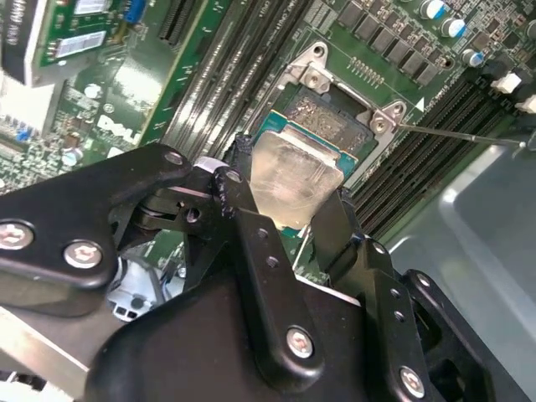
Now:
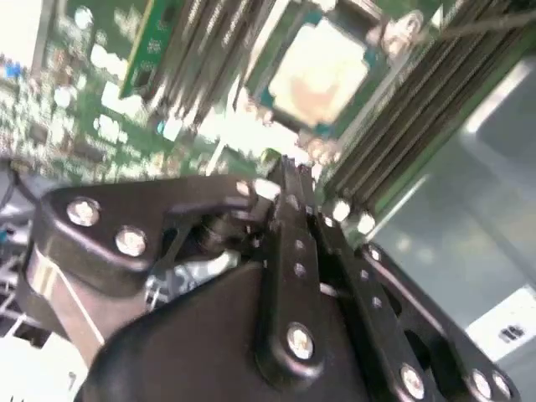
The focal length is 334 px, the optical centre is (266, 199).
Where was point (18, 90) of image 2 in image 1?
[26, 148]
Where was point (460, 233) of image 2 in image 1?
hidden
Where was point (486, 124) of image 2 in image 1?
[462, 196]
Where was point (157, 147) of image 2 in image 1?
hidden
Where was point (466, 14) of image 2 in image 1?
[446, 103]
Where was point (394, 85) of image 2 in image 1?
[381, 158]
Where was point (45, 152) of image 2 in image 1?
hidden
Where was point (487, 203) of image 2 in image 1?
[458, 276]
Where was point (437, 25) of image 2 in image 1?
[421, 109]
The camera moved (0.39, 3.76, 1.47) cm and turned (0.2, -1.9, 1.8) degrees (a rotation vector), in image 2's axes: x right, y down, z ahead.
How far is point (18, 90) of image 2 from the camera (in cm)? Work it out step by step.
Same point in image 1: (26, 148)
Lens distortion: small
Without the rotation = (26, 148) rotated by (-0.2, 1.9, -1.8) degrees = (41, 158)
Parallax in y = 158 − 90 = 68 px
Pixels from centre = 158 − 199 = -41 px
Depth = (focal length × move down − pixels from centre × move ahead) / parallax = (334 × 3.76 − (-41) × 1.47) / 68 = (1255.84 − (-60.27)) / 68 = 1316.11 / 68 = 19.4 cm
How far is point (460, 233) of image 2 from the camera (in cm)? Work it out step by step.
Same point in image 1: hidden, so can't triangulate
Estimated depth ≈ 16.8 cm
